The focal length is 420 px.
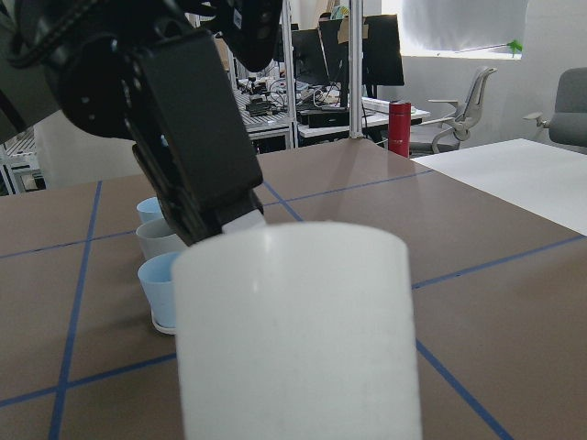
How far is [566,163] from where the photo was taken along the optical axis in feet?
4.343

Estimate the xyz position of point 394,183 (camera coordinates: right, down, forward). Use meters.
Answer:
(0.233, -0.081, 0.987)

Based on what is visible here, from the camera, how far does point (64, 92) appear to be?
23.5cm

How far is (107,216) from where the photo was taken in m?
0.930

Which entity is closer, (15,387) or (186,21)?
(186,21)

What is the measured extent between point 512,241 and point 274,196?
0.492 metres

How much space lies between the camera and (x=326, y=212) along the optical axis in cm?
86.9

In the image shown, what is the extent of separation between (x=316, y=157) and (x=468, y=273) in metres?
0.684

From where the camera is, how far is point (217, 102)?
217 millimetres

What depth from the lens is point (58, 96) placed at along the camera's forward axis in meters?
0.238

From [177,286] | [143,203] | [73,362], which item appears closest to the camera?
[177,286]

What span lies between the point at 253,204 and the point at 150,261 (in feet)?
1.140

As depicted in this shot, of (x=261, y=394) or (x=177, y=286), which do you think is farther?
(x=177, y=286)

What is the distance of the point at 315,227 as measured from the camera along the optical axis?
157 mm

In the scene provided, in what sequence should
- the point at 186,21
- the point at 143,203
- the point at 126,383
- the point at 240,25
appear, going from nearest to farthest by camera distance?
the point at 186,21
the point at 240,25
the point at 126,383
the point at 143,203

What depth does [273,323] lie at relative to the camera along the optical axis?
0.489 ft

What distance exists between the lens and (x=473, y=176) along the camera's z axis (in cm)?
128.4

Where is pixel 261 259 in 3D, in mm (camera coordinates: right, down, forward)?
(-12, 15, 152)

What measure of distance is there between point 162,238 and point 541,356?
1.649ft

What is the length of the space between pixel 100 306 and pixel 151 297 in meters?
0.151

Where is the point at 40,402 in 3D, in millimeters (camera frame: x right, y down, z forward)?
(-276, 201, 460)

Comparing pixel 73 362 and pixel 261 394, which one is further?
pixel 73 362

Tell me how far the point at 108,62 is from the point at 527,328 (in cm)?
52.1
